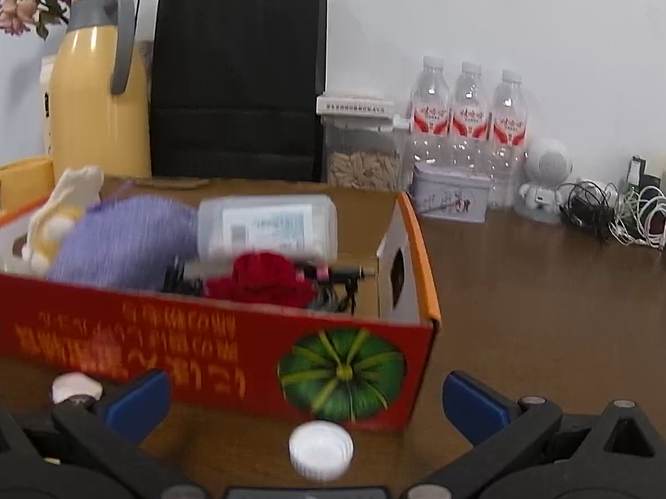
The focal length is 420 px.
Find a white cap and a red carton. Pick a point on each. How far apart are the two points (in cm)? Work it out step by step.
White cap: pixel (321, 448), depth ≈ 18.2 cm
Red carton: pixel (355, 369), depth ≈ 18.4 cm
Offset across the image ≈ 4.1 cm
Depth offset = 18.4 - 18.2 = 0.2 cm
Distance = √(offset across the image² + depth offset²) = √(4.1² + 0.2²) = 4.1 cm
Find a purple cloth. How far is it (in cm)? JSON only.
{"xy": [124, 245], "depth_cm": 23.4}
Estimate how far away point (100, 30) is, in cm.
40.5
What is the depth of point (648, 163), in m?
0.560
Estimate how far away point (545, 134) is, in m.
0.587
